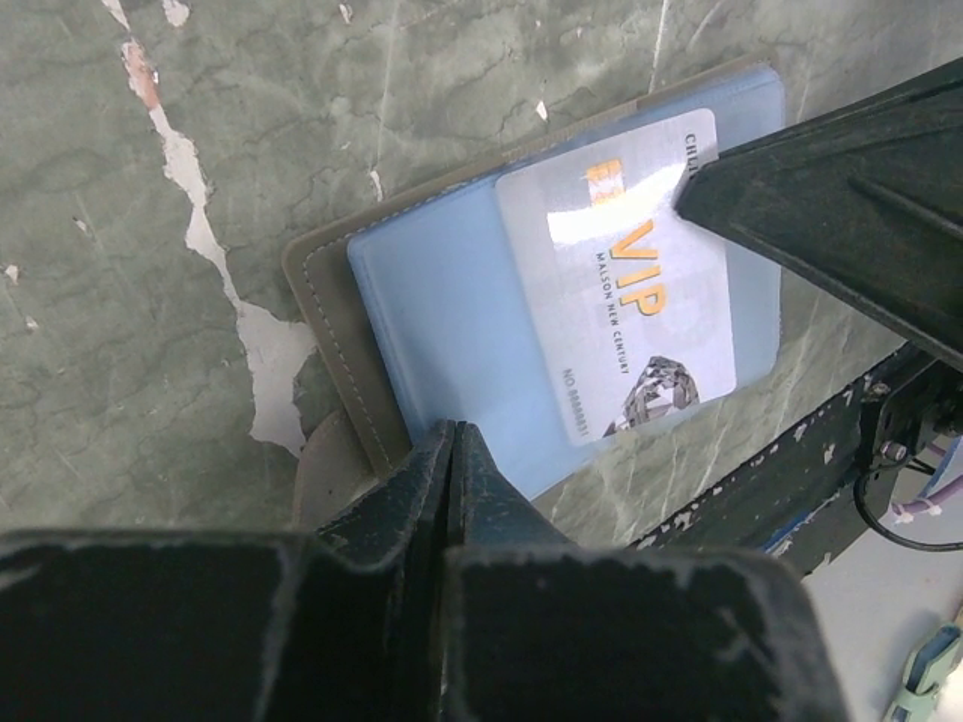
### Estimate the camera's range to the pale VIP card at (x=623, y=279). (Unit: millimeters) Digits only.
156

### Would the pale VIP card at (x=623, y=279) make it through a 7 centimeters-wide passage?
yes

